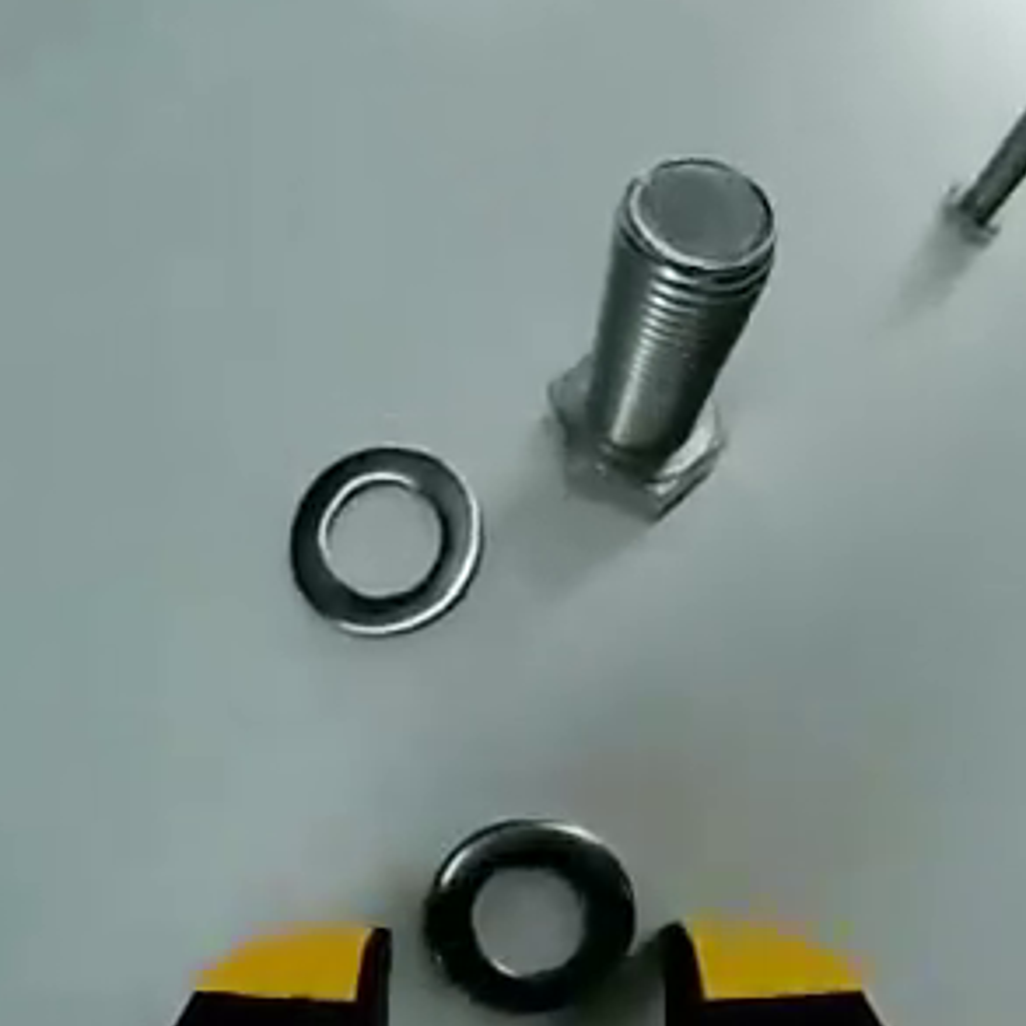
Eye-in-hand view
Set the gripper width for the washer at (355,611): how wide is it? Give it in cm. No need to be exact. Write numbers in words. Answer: Four centimetres.
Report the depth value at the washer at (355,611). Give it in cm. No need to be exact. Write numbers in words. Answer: Thirteen centimetres.
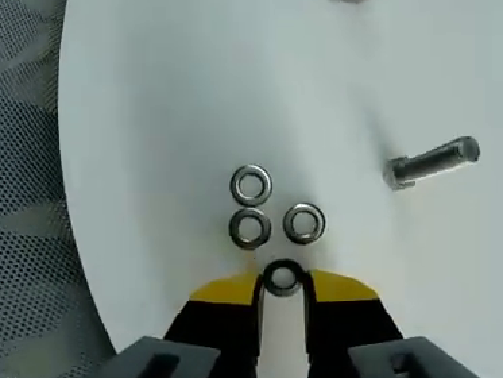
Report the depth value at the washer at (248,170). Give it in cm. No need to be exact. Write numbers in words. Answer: Thirteen centimetres.
